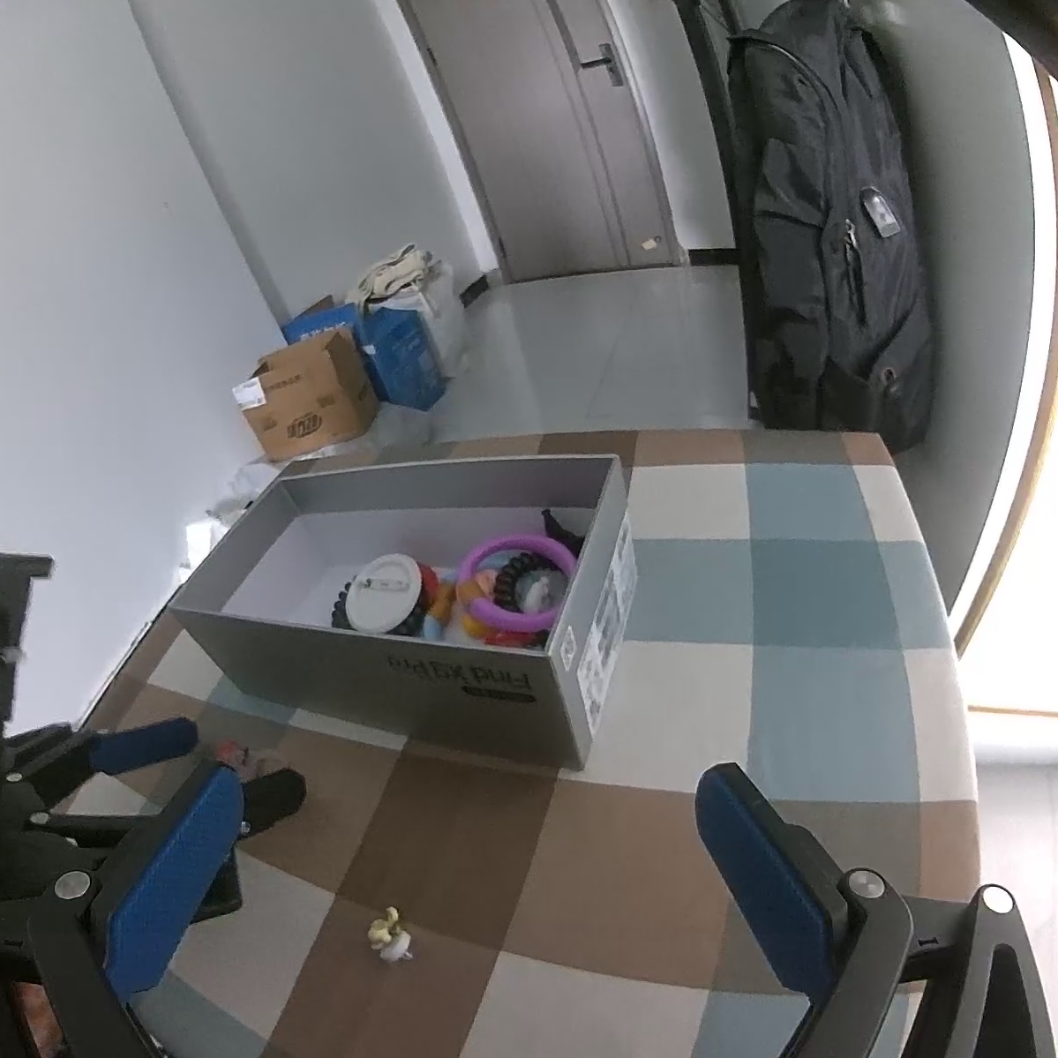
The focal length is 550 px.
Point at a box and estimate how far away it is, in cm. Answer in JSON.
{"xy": [243, 629], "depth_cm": 19.7}
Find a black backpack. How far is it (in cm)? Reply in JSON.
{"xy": [827, 236], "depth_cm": 25.8}
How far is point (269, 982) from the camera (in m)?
0.148
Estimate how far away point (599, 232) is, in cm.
191.1
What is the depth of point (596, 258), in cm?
201.0
